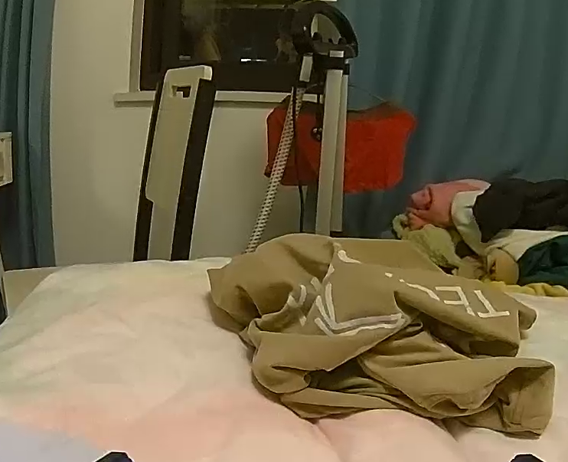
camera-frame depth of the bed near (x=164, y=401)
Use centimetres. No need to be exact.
44 centimetres

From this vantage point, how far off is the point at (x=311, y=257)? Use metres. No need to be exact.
0.53 metres

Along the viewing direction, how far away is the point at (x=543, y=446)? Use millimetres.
406 millimetres

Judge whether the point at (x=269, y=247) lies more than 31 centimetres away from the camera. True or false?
true

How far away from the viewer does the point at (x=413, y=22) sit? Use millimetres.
1578 millimetres

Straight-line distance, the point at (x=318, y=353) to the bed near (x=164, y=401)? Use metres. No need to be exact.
0.13 metres

